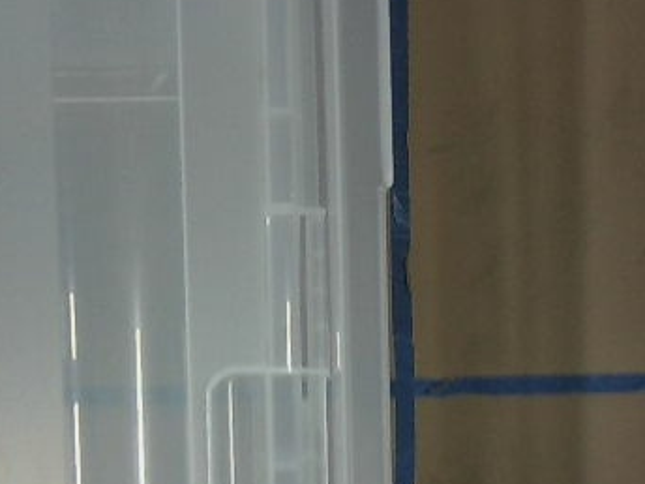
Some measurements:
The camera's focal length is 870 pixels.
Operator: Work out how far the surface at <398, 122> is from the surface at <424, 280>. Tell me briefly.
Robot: Looks like 8.0 centimetres.
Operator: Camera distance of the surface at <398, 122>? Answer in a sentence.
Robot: Its depth is about 43.9 centimetres.
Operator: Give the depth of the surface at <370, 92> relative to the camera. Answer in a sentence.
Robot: It's about 27.3 centimetres away.
